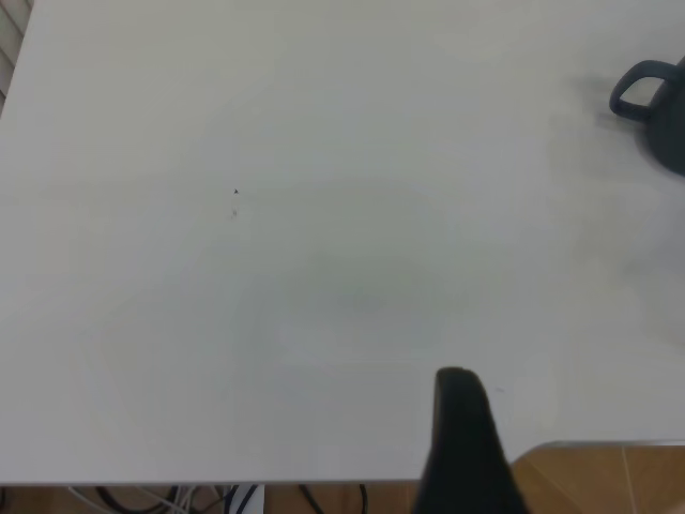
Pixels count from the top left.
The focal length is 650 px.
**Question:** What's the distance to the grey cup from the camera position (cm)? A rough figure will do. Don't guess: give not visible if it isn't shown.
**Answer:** 54 centimeters

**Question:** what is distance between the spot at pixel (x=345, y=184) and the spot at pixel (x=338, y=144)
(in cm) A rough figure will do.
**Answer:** 4 centimeters

